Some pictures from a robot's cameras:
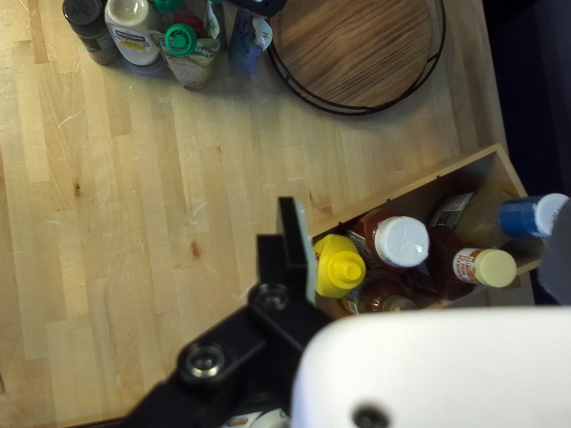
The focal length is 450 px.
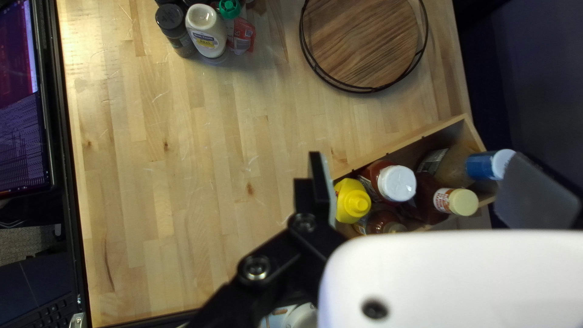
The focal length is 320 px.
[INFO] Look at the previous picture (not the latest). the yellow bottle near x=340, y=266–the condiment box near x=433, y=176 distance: 16.6 centimetres
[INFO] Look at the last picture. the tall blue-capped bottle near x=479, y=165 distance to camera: 42.8 centimetres
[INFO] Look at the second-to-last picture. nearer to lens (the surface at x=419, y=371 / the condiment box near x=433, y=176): the surface at x=419, y=371
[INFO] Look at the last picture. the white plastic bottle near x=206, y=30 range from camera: 47.3 centimetres
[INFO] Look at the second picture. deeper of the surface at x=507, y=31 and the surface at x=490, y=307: the surface at x=507, y=31
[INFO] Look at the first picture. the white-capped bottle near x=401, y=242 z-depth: 47.0 centimetres
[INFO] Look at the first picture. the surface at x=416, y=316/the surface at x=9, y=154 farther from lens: the surface at x=9, y=154
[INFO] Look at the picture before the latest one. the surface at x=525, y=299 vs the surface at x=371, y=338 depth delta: 57.2 centimetres
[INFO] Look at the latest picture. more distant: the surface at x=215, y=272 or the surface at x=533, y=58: the surface at x=533, y=58
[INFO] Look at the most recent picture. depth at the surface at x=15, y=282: 73.9 centimetres
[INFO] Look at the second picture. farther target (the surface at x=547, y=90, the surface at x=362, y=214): the surface at x=547, y=90
